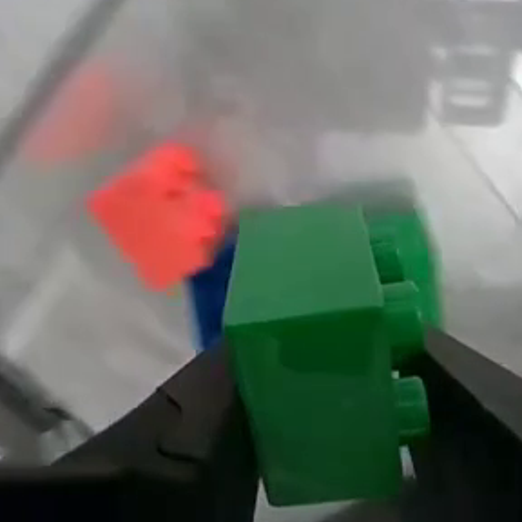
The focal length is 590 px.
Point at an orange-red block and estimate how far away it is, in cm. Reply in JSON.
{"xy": [156, 212], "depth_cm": 15.5}
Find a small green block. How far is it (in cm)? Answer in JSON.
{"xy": [327, 347], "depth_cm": 7.6}
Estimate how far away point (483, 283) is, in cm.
19.5
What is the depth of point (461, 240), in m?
0.19
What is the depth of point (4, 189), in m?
0.19
